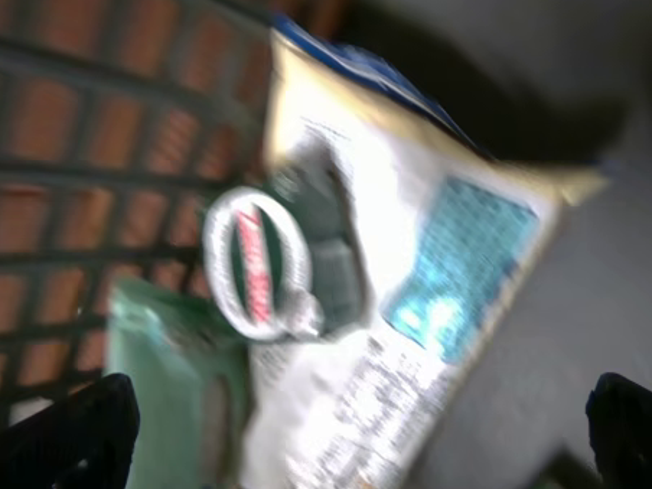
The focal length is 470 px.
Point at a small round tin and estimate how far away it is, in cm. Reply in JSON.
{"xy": [257, 261], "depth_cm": 18.2}
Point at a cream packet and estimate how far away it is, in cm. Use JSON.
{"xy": [449, 266], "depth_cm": 15.7}
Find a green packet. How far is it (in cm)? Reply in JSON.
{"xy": [175, 372], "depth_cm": 19.2}
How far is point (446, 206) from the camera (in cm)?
15.5
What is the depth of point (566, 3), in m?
0.170
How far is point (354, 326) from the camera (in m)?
0.173
